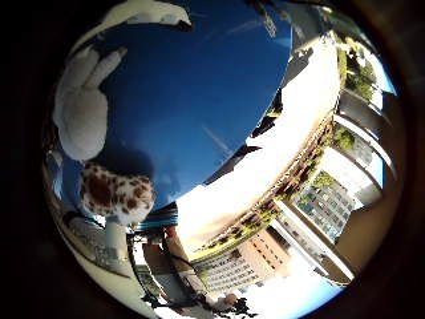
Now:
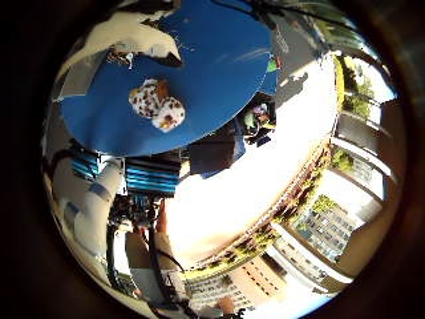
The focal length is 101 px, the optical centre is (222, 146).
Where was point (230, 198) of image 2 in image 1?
[233, 183]
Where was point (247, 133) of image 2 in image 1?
hidden
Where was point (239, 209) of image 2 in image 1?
[243, 191]
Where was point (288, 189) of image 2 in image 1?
[291, 167]
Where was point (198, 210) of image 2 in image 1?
[204, 199]
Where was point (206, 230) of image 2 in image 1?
[213, 213]
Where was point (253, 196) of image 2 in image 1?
[255, 178]
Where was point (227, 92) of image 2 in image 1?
[222, 119]
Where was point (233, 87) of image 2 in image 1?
[231, 105]
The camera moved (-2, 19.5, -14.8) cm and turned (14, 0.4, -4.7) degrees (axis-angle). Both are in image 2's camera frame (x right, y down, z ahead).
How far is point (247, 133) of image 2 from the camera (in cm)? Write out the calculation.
In image 1: hidden, so can't triangulate
Depth: about 109.1 cm
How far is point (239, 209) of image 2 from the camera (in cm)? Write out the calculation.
In image 1: (243, 191)
Lens distortion: too large to triangulate
Depth: about 228.5 cm
